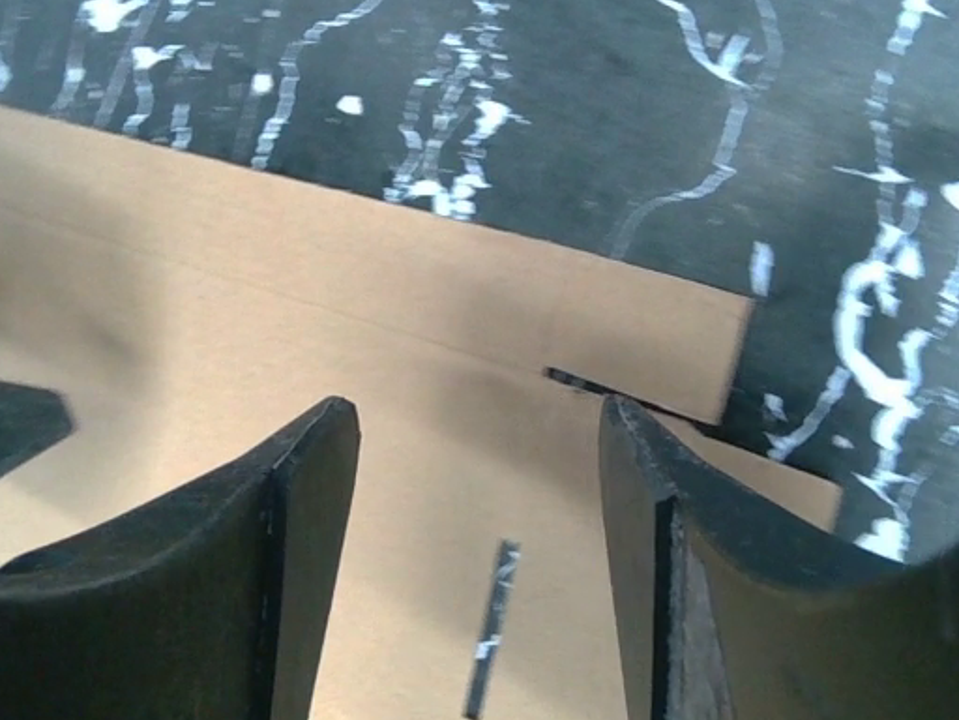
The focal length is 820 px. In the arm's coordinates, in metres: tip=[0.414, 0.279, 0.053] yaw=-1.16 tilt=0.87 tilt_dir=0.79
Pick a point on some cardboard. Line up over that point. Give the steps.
Cardboard: at (469, 407)
Going straight down, the gripper lands at: (543, 385)
Error right in the picture ≈ -0.018 m
Error up in the picture ≈ -0.006 m
Picture right, in the arm's axes = (cos(yaw), sin(yaw)) = (cos(-1.16), sin(-1.16)) = (0.399, -0.917)
Picture up, in the arm's axes = (-sin(yaw), cos(yaw)) = (0.917, 0.399)
Move = error right · picture right + error up · picture up = -0.018 · (0.399, -0.917) + (-0.006) · (0.917, 0.399) = (-0.013, 0.014) m
Goal = tip + move = (0.414, 0.279) + (-0.013, 0.014) = (0.401, 0.293) m
Length of the move = √((-0.013)² + 0.014²) = 0.019 m
Lined up to begin with (within 0.02 m)? 0.019 < 0.02, so yes
